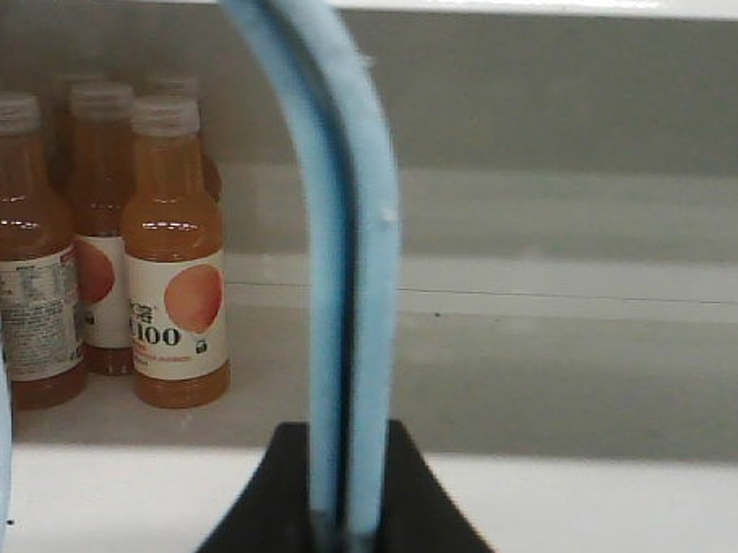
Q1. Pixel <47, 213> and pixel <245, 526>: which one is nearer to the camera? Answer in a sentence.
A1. Measured from the camera, the closer of pixel <47, 213> and pixel <245, 526> is pixel <245, 526>.

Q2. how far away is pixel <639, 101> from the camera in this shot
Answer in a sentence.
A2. As far as I can tell, pixel <639, 101> is 61.2 centimetres from the camera.

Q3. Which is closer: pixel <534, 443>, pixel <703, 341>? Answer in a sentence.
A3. In the depth comparison of pixel <534, 443> and pixel <703, 341>, the closer one is pixel <534, 443>.

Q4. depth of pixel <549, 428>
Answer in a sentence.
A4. In this image, the depth of pixel <549, 428> is roughly 51.6 centimetres.

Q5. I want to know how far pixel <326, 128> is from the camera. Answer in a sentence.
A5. The distance from the camera to pixel <326, 128> is 8.6 centimetres.

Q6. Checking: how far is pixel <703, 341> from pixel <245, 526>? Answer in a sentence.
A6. The actual distance between pixel <703, 341> and pixel <245, 526> is close to 59.7 centimetres.

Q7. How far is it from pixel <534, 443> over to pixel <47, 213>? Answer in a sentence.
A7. Pixel <534, 443> and pixel <47, 213> are 32.4 centimetres apart.

